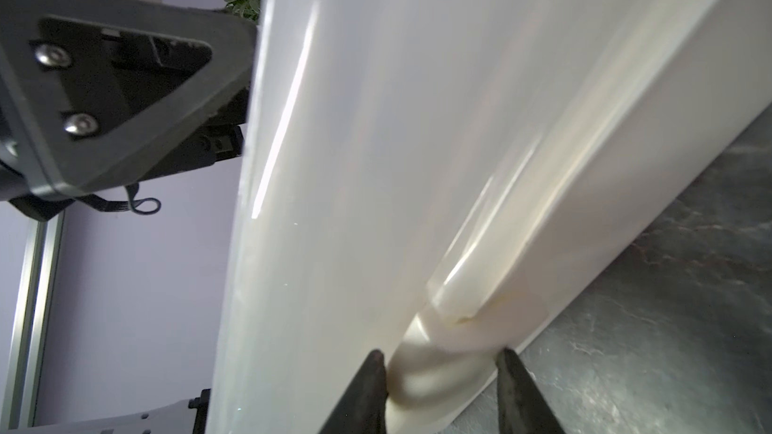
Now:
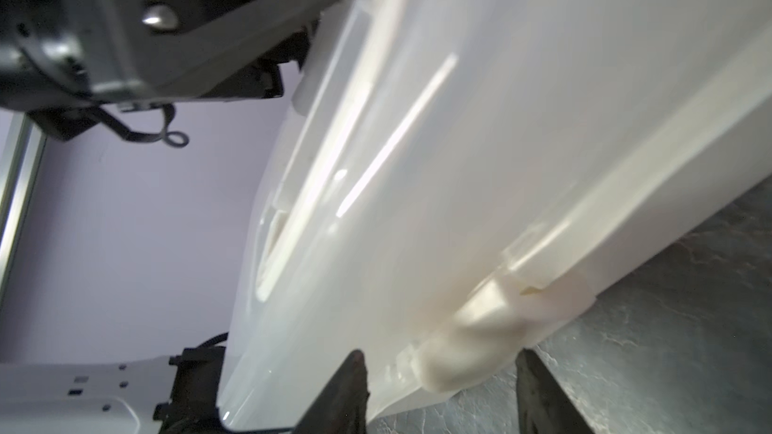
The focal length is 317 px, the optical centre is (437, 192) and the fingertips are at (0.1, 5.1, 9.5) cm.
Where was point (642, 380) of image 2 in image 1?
[611, 390]
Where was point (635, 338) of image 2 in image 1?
[601, 346]
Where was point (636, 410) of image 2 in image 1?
[608, 422]
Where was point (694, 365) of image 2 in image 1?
[656, 371]
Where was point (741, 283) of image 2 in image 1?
[691, 282]
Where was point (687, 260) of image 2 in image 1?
[641, 262]
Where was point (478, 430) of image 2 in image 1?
out of view
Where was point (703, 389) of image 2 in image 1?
[666, 396]
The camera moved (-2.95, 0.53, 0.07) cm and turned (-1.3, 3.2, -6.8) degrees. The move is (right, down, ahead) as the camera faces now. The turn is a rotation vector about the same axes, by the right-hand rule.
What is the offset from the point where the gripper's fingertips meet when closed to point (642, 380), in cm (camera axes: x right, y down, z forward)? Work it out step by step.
Match in image 1: (611, 390)
Lens distortion: small
Corrected for the turn = (611, 390) rotated by (1.3, -3.2, 6.8) degrees = (563, 392)
Shift in x = 563 - 642 = -79 px
Pixels from centre = 563 - 437 = 126 px
Depth = (focal length × move right - pixels from centre × move ahead) / shift = (317 × (-2.95) - 126 × 0.07) / (-79) = (-935.15 - 8.82) / (-79) = -943.97 / (-79) = 11.9 cm
Right of the camera ≈ 7.7 cm
Down from the camera ≈ 6.6 cm
From the fingertips = (right, down, depth) - fingertips = (7.7, 6.6, 11.9) - (0.1, 5.1, 9.5) = (7.6, 1.5, 2.4) cm
Would the fingertips close on that exact spot? no
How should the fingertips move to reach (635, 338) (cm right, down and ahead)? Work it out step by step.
Match in image 1: (601, 346)
Lens distortion: small
Corrected for the turn = (601, 346) rotated by (1.3, -3.2, 6.8) degrees = (560, 350)
Shift in x = 560 - 635 = -75 px
Pixels from centre = 560 - 437 = 123 px
Depth = (focal length × move right - pixels from centre × move ahead) / shift = (317 × (-2.95) - 123 × 0.07) / (-75) = (-935.15 - 8.61) / (-75) = -943.76 / (-75) = 12.6 cm
Right of the camera ≈ 7.9 cm
Down from the camera ≈ 5.4 cm
From the fingertips = (right, down, depth) - fingertips = (7.9, 5.4, 12.6) - (0.1, 5.1, 9.5) = (7.8, 0.3, 3.1) cm
Would the fingertips close on that exact spot? no
